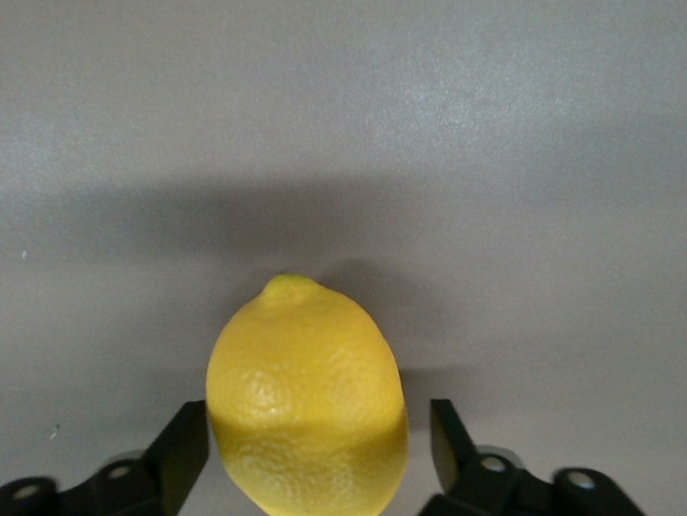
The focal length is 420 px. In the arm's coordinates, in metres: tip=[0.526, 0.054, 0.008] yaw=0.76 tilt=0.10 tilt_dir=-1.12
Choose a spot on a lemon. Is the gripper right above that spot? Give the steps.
Lemon: at (306, 405)
Going straight down, the gripper lands at: (318, 411)
Gap right in the picture ≈ 0.000 m
Gap up in the picture ≈ 0.026 m
Picture right, in the arm's axes = (cos(yaw), sin(yaw)) = (cos(0.76), sin(0.76)) = (0.725, 0.689)
Picture up, in the arm's axes = (-sin(yaw), cos(yaw)) = (-0.689, 0.725)
Move = gap right × picture right + gap up × picture up = 0.000 × (0.725, 0.689) + 0.026 × (-0.689, 0.725) = (-0.018, 0.019) m
Goal = tip + move = (0.526, 0.054) + (-0.018, 0.019) = (0.508, 0.073) m
Distance to move = √((-0.018)² + 0.019²) = 0.026 m
Lined up (within 0.02 m)? 0.026 ≥ 0.02, so no
